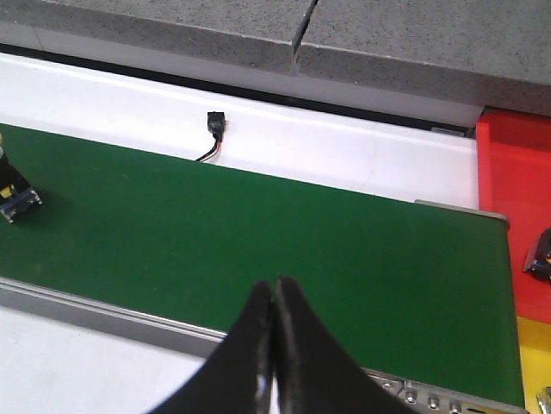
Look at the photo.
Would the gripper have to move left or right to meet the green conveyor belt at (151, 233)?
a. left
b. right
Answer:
a
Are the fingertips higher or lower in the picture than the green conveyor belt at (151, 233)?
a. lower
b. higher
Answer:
a
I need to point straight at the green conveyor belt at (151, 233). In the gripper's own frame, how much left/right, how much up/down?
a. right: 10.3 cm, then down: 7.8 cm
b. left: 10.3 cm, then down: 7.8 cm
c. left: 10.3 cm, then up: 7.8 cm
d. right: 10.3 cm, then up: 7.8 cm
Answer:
b
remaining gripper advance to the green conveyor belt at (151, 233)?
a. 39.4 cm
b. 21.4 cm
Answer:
b
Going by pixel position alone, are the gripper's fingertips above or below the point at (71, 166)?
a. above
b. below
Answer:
b
